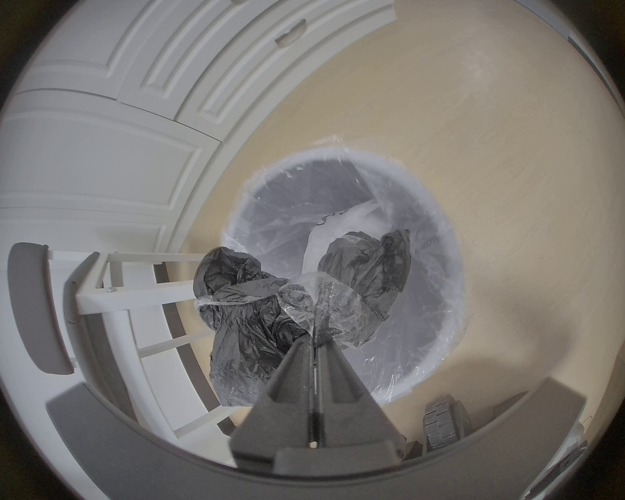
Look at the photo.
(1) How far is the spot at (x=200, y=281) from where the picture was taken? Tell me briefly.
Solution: Roughly 89 mm from the viewpoint.
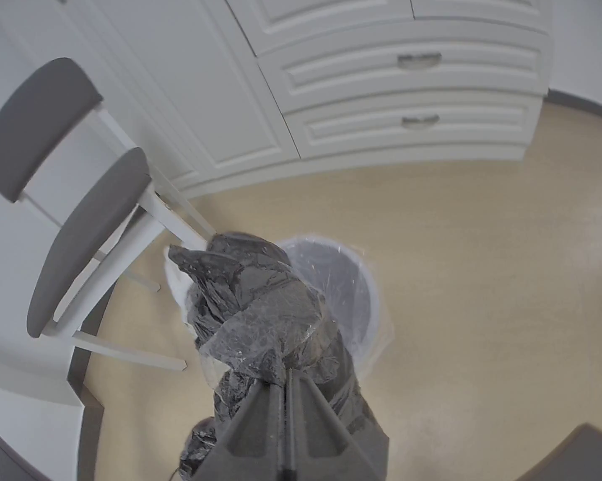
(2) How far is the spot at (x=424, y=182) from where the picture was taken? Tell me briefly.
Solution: Roughly 638 mm from the viewpoint.
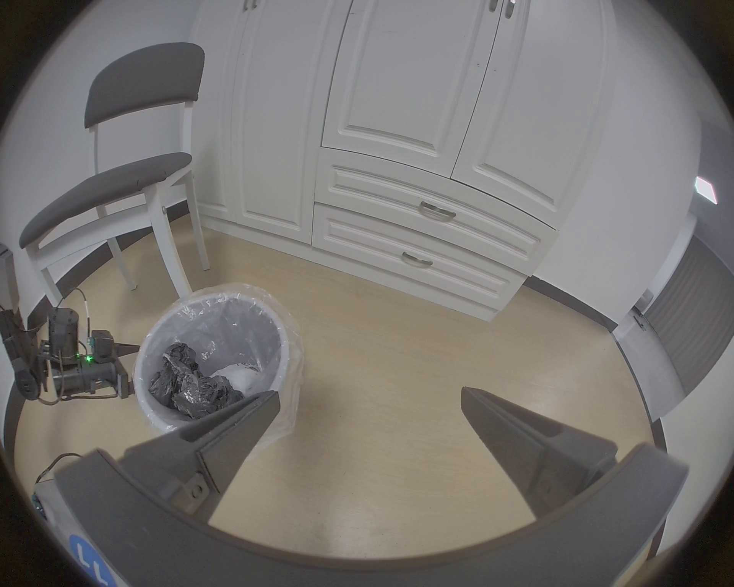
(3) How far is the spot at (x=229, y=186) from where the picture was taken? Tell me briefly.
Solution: Roughly 671 mm from the viewpoint.
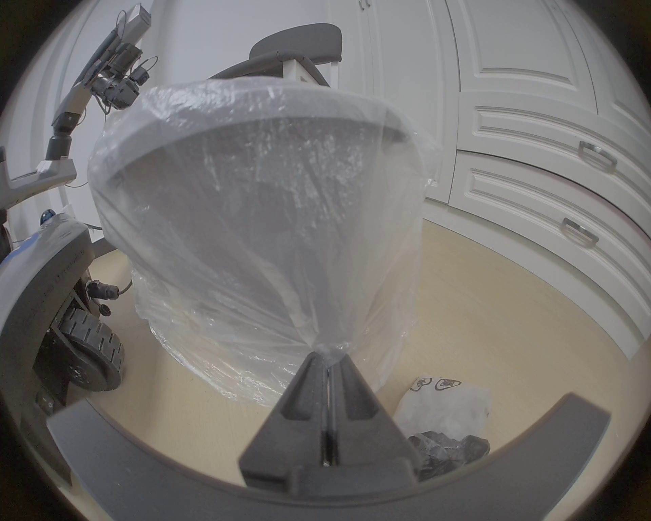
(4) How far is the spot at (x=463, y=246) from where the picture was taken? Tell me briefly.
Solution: Roughly 441 mm from the viewpoint.
